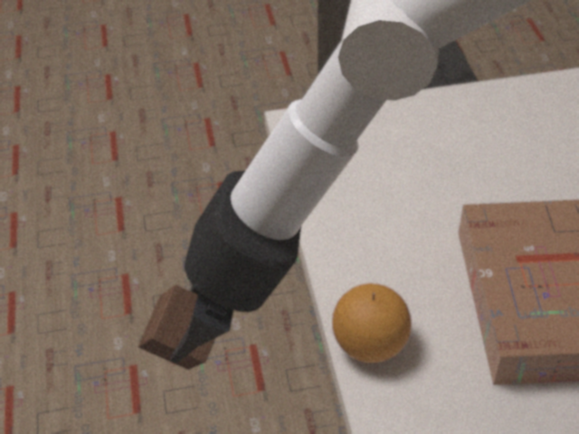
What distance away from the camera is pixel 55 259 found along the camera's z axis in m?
2.108

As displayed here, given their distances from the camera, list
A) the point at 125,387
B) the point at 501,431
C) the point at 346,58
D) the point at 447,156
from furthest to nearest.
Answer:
the point at 125,387 > the point at 447,156 > the point at 501,431 > the point at 346,58

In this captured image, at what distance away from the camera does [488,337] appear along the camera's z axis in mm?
922

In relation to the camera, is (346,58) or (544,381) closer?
(346,58)

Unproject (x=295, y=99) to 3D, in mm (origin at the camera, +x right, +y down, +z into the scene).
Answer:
(16, -330, 2502)

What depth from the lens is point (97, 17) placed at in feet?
9.182

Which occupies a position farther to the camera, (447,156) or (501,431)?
(447,156)

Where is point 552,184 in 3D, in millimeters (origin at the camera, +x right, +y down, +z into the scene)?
(326, -40, 1112)

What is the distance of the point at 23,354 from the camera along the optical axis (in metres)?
1.922

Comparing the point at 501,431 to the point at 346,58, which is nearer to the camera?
the point at 346,58

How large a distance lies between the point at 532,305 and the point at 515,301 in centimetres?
1.7

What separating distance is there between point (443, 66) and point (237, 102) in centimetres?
81.3

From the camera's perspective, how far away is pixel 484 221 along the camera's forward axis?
3.286 feet

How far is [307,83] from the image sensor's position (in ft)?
8.362

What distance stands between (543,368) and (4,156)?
180.3cm

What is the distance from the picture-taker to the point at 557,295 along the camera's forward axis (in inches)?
36.53

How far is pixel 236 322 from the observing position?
6.466 feet

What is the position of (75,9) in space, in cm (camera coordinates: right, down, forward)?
(-67.7, -65.7, 283.2)

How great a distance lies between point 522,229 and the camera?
3.257 feet

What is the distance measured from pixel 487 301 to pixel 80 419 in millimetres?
1132

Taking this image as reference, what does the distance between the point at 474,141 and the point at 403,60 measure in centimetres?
72.3

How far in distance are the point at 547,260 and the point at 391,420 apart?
0.246 metres

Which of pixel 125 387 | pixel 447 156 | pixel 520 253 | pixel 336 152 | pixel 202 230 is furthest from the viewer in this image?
pixel 125 387
